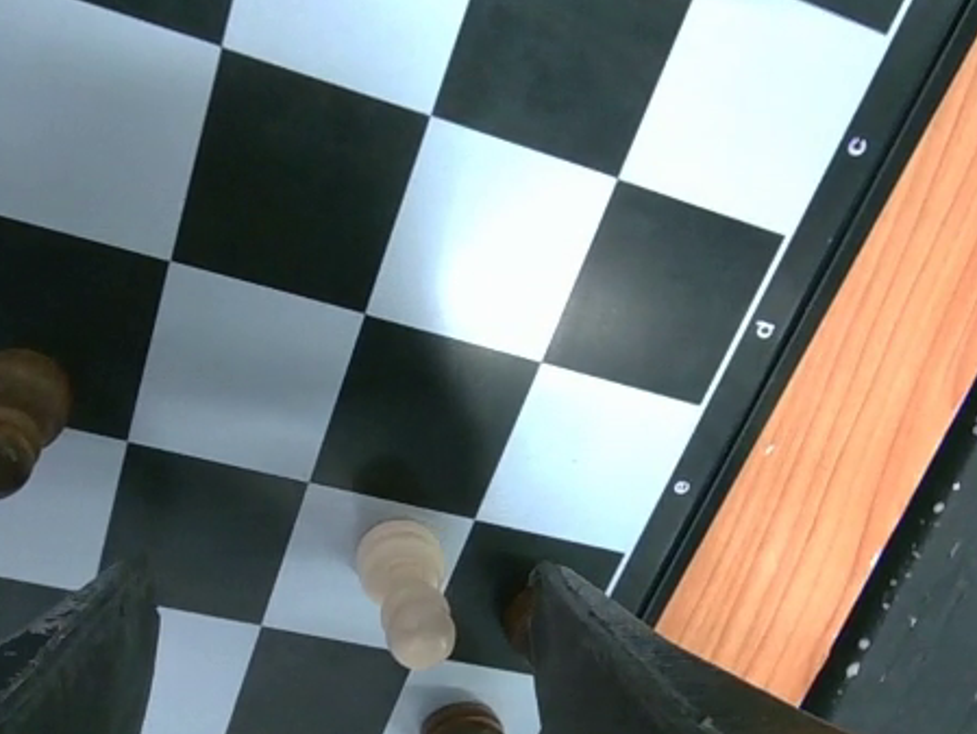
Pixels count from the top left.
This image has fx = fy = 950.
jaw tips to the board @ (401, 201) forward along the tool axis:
4.2 cm
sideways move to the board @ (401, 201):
right: 0.9 cm
